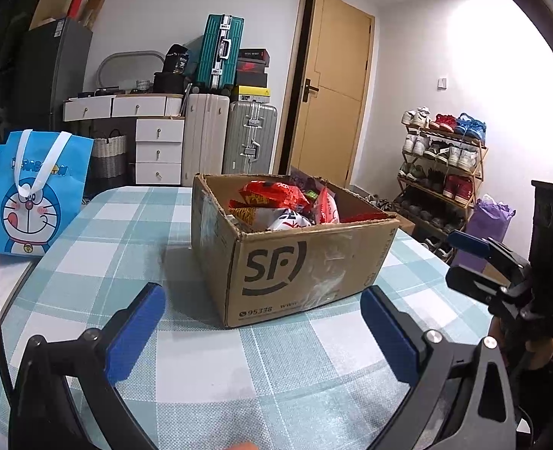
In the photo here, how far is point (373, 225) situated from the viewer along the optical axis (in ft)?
0.890

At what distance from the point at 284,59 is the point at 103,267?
282.6cm

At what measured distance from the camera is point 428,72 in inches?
70.61

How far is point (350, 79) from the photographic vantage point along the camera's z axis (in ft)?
8.400

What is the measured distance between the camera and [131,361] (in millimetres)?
69

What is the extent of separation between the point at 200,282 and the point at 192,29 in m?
2.682

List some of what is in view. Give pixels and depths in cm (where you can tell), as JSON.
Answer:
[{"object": "cardboard box", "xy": [296, 260], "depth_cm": 23.2}, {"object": "shoe rack", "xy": [447, 169], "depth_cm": 159.3}, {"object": "blue cartoon bag", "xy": [38, 196]}, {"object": "checked tablecloth", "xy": [201, 363], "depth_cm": 19.9}]

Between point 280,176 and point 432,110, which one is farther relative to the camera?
point 432,110

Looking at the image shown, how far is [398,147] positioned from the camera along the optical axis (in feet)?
7.883

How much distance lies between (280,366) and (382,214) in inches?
9.47

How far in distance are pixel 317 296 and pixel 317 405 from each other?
139 mm

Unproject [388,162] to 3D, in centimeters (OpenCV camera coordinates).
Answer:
(138.3, -74.7, 257.5)

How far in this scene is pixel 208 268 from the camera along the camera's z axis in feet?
0.943

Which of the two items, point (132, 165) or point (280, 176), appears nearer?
point (280, 176)

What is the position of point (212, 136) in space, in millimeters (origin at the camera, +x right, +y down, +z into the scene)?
(-511, -712, 1742)

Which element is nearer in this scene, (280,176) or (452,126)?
(280,176)

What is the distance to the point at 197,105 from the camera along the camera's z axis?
159.2 centimetres

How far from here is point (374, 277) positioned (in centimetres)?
34.1
